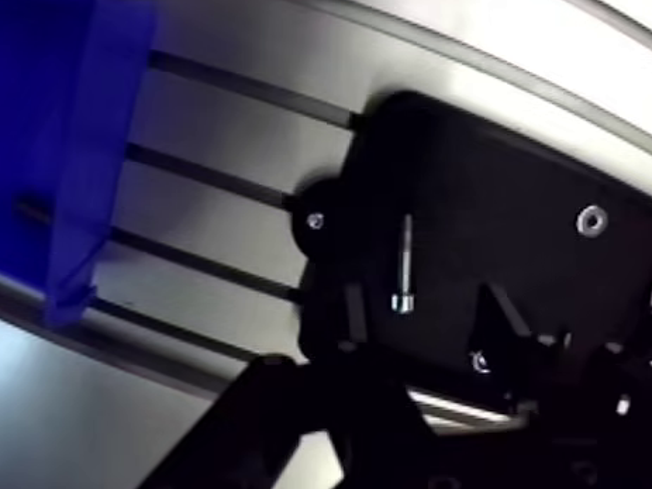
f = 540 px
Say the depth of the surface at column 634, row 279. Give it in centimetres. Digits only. 27.3
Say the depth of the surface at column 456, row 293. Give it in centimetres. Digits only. 28.2
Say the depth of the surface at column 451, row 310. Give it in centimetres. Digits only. 28.6
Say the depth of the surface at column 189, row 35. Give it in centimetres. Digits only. 23.8
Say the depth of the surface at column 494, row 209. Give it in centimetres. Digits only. 26.1
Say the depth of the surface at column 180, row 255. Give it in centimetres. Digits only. 29.3
